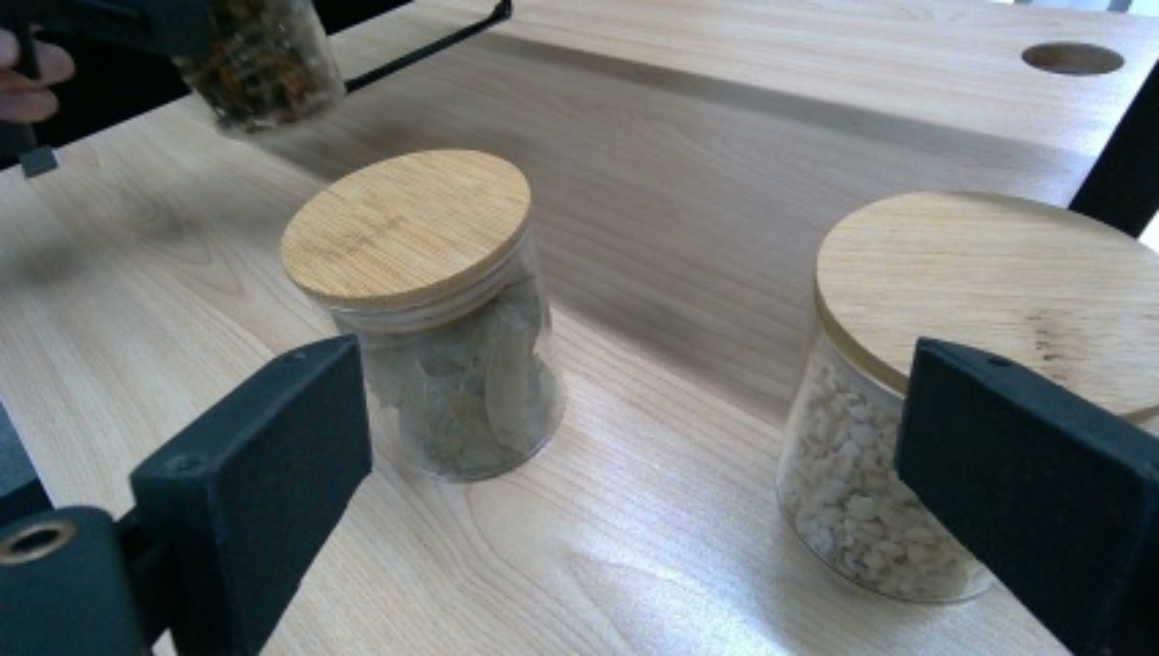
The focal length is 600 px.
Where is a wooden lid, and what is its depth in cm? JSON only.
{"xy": [411, 225], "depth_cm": 15.4}
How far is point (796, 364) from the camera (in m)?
0.214
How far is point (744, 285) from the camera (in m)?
0.246
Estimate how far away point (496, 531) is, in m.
0.182
